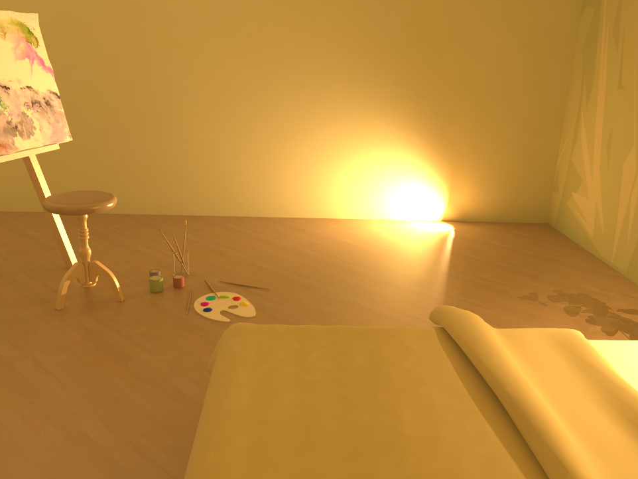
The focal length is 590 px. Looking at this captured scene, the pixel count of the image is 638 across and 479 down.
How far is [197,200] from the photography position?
4.69 m

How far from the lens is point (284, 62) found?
439cm

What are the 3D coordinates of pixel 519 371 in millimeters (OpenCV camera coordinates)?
(558, 368, 1640)

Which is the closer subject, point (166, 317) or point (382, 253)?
point (166, 317)

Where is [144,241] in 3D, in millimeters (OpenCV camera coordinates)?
(-1200, 16, 4049)

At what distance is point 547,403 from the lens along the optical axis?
1.55 m

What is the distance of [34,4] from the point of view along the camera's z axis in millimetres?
4195

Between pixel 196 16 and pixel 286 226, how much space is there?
1.66 m

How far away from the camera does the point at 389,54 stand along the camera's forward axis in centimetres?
440

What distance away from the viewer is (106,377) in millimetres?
2389

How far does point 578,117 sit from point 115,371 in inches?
145

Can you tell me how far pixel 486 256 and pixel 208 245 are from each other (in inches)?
74.8

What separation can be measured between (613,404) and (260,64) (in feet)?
11.6

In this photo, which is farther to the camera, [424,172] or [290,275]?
[424,172]

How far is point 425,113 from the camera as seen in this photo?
4551mm

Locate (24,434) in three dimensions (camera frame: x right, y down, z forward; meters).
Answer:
(-1.02, 0.67, 2.02)

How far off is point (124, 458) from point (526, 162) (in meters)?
3.85

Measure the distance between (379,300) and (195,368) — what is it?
1.16 metres

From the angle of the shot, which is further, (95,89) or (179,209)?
(179,209)

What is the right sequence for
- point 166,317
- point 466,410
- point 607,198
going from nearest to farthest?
point 466,410, point 166,317, point 607,198

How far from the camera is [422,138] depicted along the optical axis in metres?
4.61

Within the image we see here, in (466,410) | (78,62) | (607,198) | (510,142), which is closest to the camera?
(466,410)

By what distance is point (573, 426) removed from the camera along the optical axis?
1475mm
